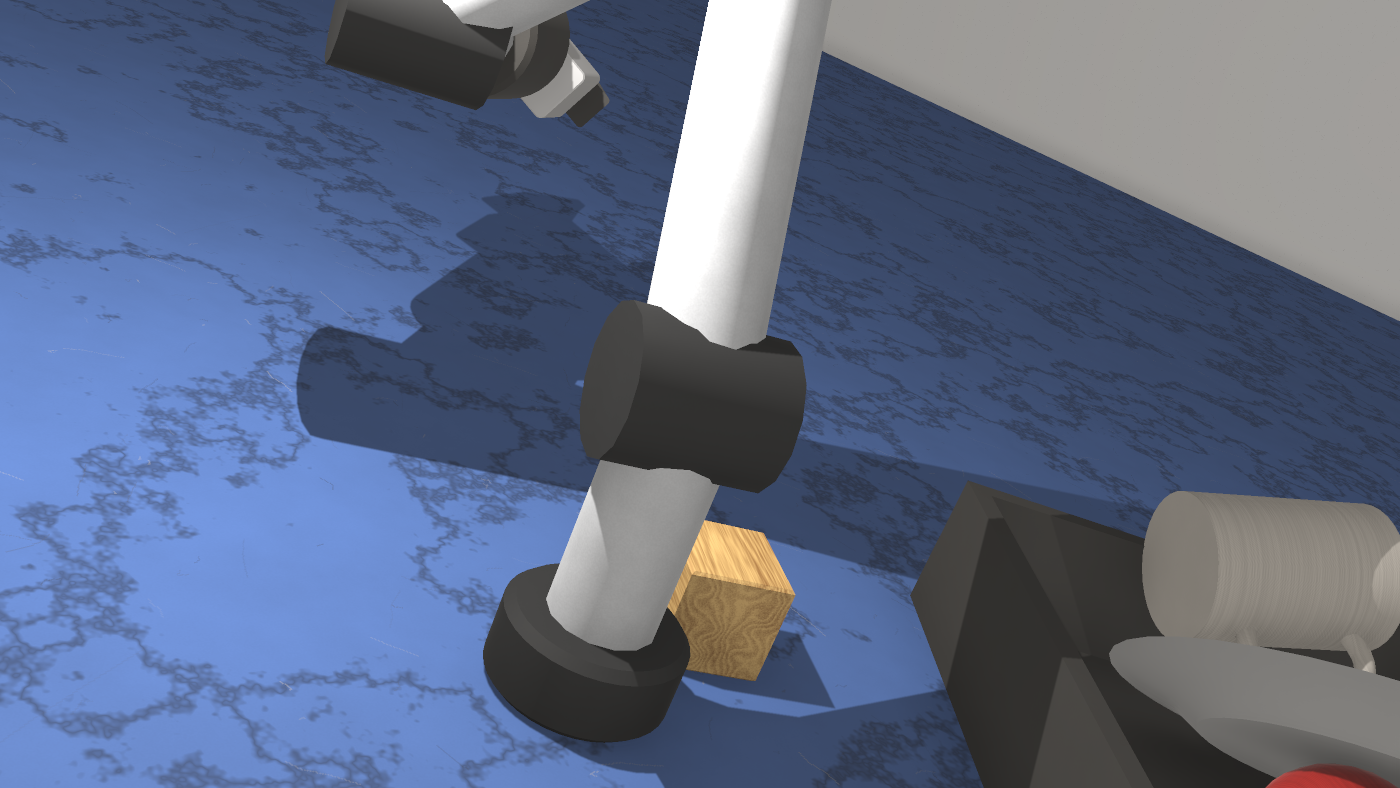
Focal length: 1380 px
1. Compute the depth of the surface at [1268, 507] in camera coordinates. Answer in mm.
694 millimeters
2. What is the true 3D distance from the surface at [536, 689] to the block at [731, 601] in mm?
105 millimeters
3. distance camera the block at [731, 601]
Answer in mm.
594 millimeters
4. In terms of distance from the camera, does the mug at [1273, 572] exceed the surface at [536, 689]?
Yes
